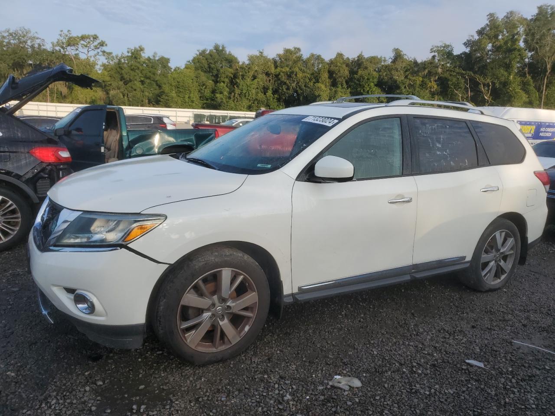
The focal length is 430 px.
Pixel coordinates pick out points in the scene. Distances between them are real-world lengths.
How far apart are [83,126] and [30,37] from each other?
60341 mm

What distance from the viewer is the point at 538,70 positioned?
51.3m

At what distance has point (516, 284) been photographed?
460 cm

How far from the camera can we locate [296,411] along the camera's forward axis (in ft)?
7.84

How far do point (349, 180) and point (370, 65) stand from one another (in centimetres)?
5482

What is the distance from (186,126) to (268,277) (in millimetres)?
31626

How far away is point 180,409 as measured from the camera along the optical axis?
7.79 feet

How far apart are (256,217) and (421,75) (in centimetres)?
5909

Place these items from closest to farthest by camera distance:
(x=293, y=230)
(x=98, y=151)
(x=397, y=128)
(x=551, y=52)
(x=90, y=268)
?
(x=90, y=268) → (x=293, y=230) → (x=397, y=128) → (x=98, y=151) → (x=551, y=52)

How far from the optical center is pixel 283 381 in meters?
2.66

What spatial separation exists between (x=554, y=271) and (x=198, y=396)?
4.64 meters

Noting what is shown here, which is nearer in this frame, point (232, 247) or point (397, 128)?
point (232, 247)

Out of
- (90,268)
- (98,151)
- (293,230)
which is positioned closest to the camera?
(90,268)

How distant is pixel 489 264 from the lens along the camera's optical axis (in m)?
4.18

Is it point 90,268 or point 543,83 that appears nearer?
point 90,268

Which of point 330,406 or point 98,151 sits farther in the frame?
point 98,151

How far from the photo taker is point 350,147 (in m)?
3.25

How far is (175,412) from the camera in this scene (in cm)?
234

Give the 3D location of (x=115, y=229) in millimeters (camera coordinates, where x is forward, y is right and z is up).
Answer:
(2420, -919, -120)

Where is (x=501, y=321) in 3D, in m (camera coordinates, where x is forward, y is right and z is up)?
(3.68, 1.93, -0.98)

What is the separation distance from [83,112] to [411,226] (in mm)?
6443

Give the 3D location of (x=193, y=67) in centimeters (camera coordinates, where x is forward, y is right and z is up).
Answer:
(6344, -1257, 2091)

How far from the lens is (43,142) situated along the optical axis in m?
5.12
